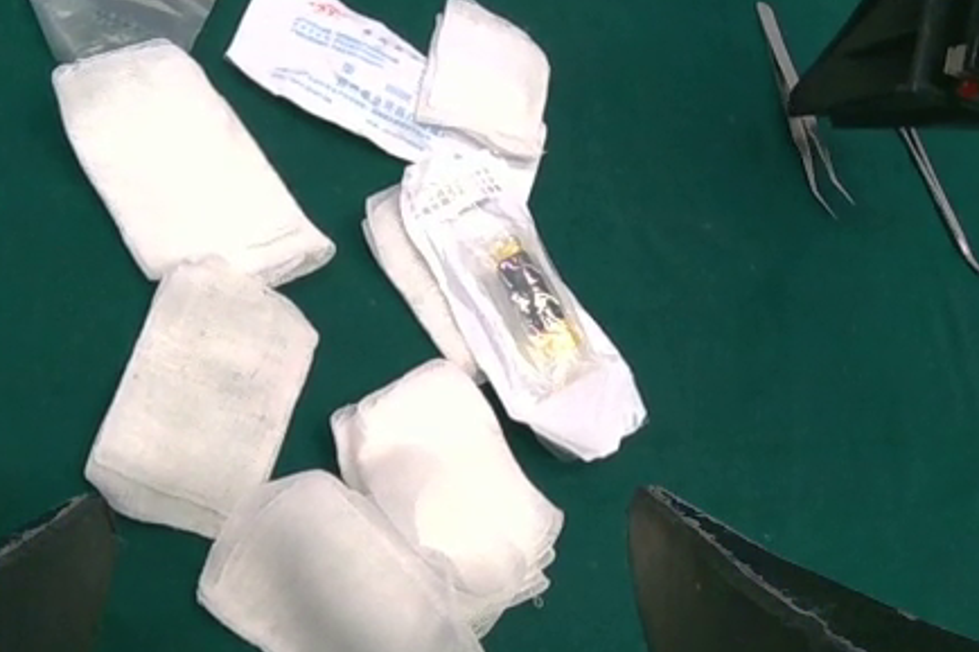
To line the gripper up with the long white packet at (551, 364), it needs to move 5.3 centimetres to the right.
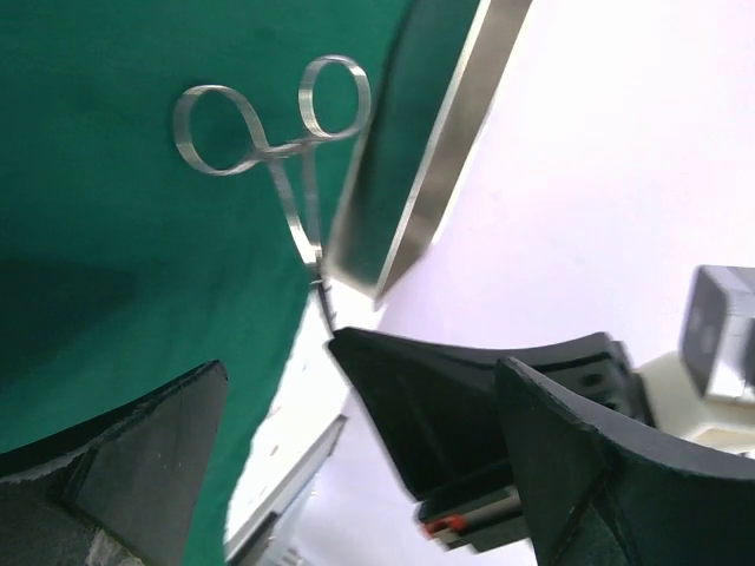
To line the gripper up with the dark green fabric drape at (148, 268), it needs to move 7.0 centimetres to the left.
